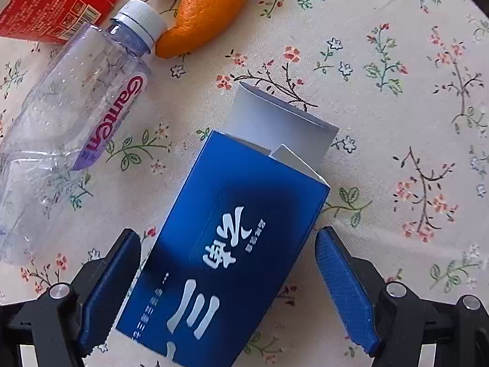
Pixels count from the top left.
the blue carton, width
5.6 centimeters.
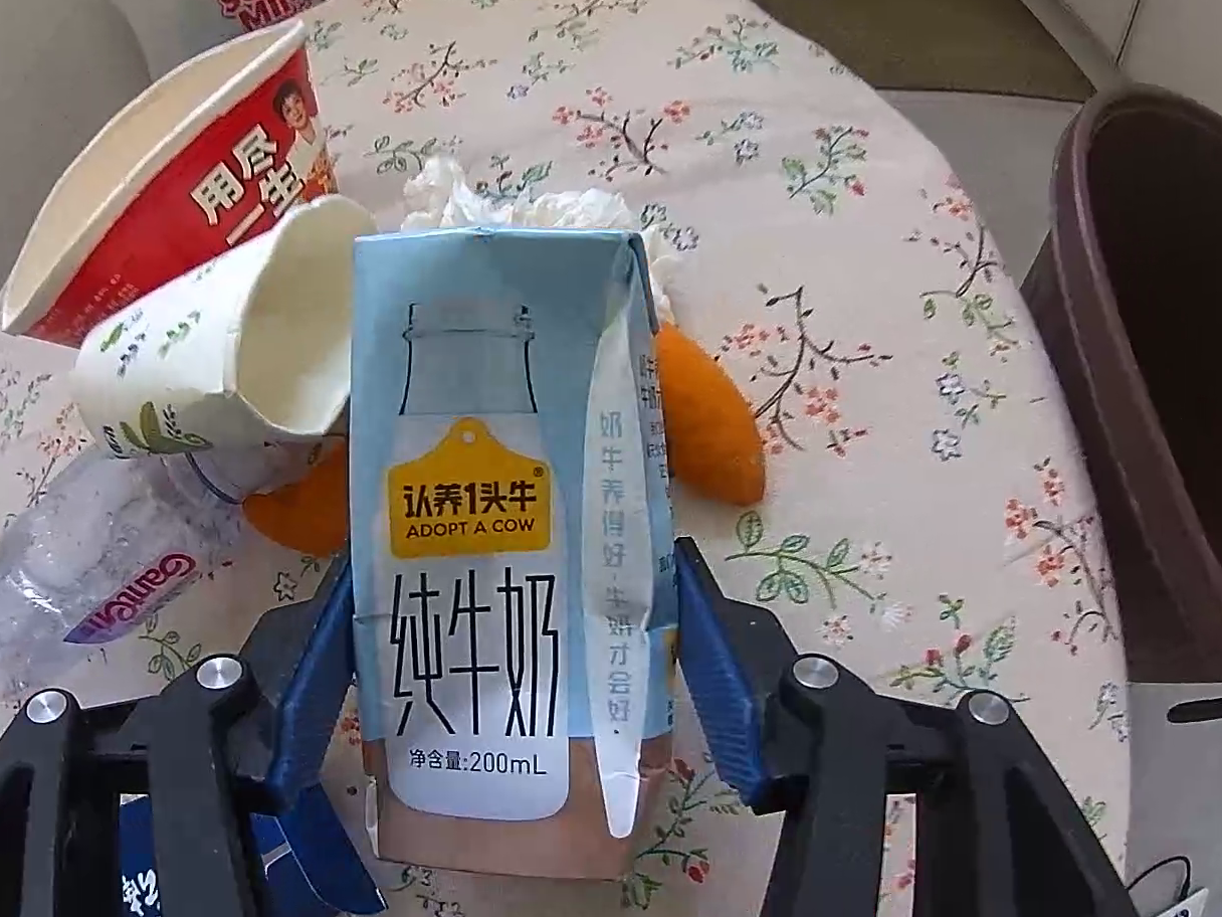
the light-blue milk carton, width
5.4 centimeters.
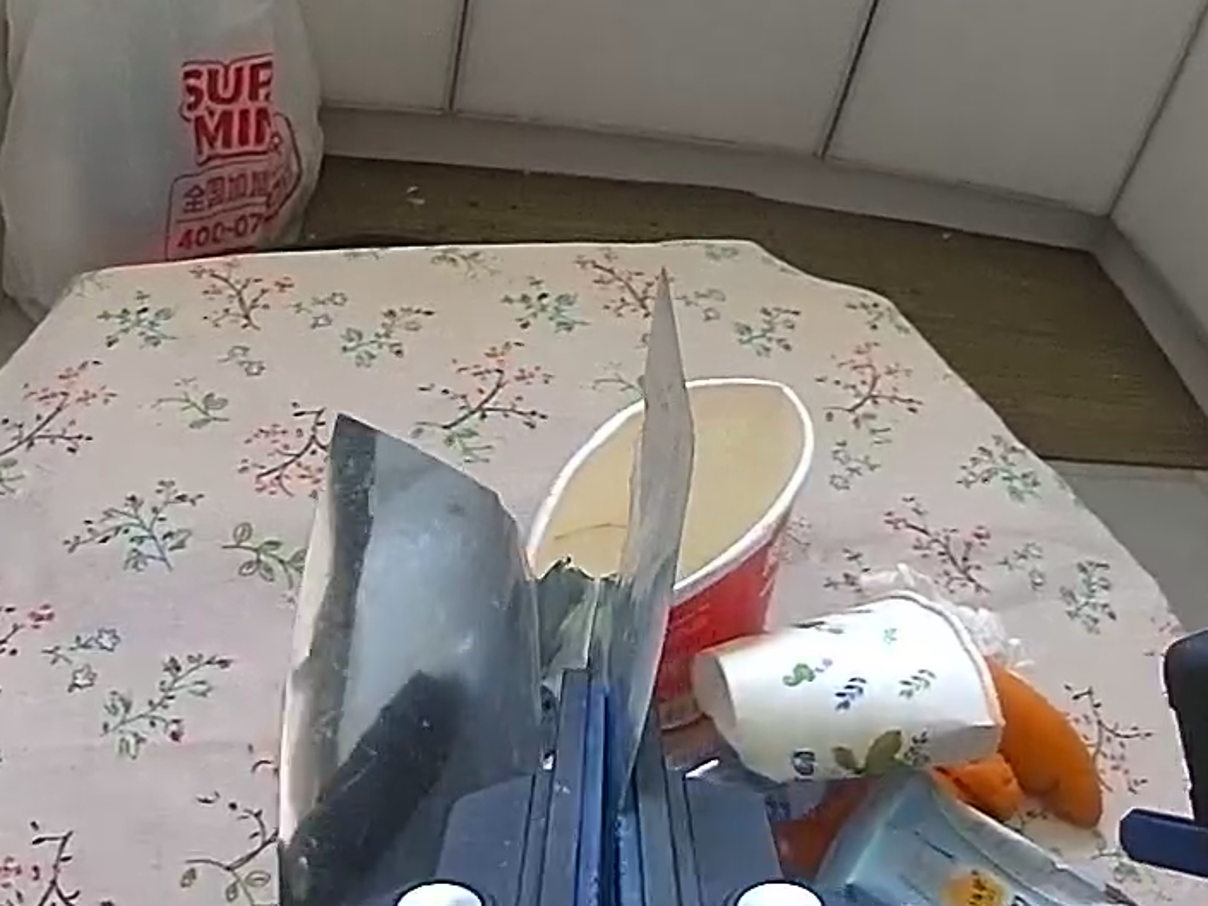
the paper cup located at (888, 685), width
4.9 centimeters.
